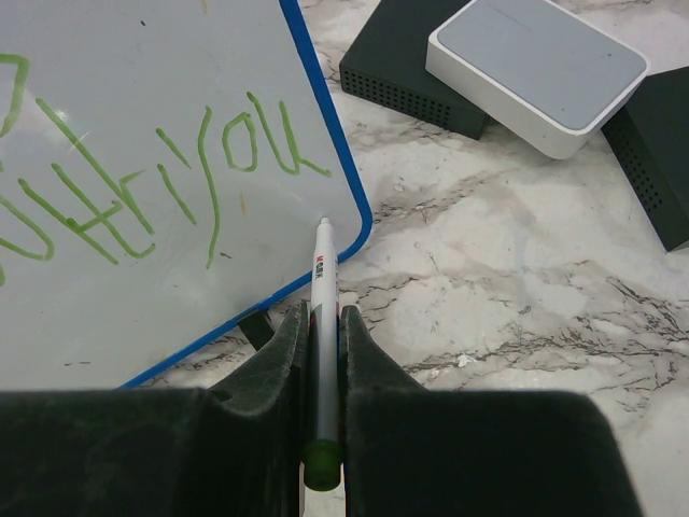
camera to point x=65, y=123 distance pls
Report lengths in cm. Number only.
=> 13.3
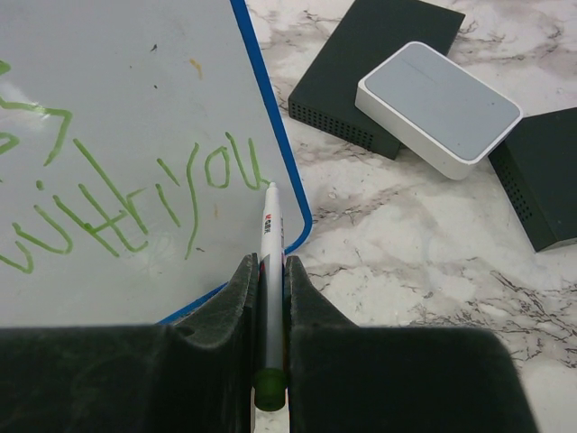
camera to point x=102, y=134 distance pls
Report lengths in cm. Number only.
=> 14.7
